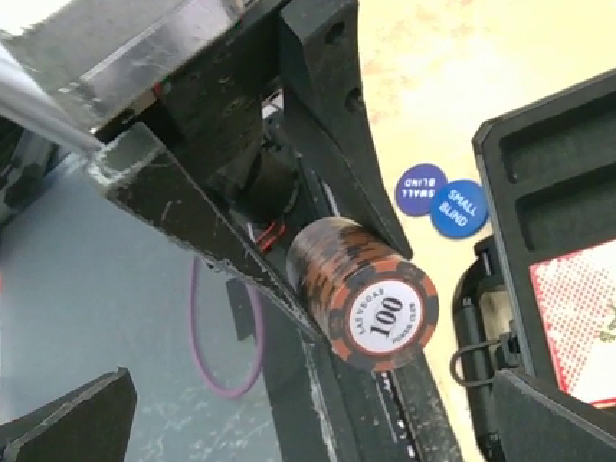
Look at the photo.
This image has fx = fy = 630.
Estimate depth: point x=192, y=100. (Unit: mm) 183 mm.
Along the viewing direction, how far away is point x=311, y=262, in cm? About 23 cm.
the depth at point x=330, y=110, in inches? Depth: 8 in.
